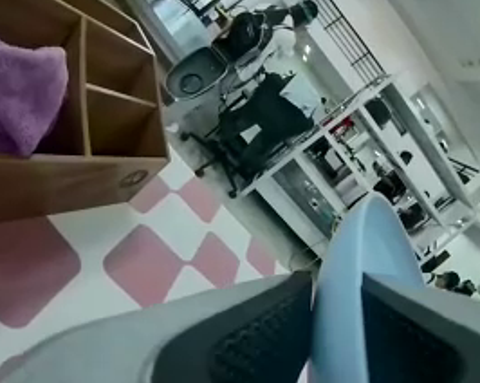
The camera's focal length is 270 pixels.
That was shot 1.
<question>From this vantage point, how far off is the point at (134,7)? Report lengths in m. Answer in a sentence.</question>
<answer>Along the camera's viewing axis, the point at (134,7) is 2.59 metres out.</answer>
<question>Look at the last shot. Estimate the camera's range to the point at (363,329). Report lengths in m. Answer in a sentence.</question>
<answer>In camera coordinates, the point at (363,329) has a depth of 0.09 metres.</answer>
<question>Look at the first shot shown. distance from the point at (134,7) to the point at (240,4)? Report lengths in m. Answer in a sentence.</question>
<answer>Measured point to point, the point at (134,7) and the point at (240,4) are 3.07 metres apart.</answer>
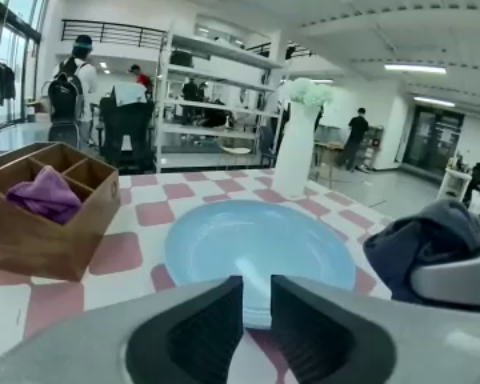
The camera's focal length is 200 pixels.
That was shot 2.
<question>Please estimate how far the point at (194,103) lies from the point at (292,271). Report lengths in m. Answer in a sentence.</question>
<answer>In the real scene, the point at (194,103) and the point at (292,271) are separated by 2.59 metres, point to point.</answer>
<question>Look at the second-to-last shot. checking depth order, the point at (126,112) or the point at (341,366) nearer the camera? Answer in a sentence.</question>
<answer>Depth-wise, of the point at (126,112) and the point at (341,366), the nearer is the point at (341,366).</answer>
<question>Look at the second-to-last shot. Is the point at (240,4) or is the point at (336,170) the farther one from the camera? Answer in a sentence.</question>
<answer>Between the point at (240,4) and the point at (336,170), the greater distance from the camera belongs to the point at (240,4).</answer>
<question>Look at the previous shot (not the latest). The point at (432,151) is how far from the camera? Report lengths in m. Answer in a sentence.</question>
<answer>The scene depth at the point at (432,151) is 2.34 metres.</answer>
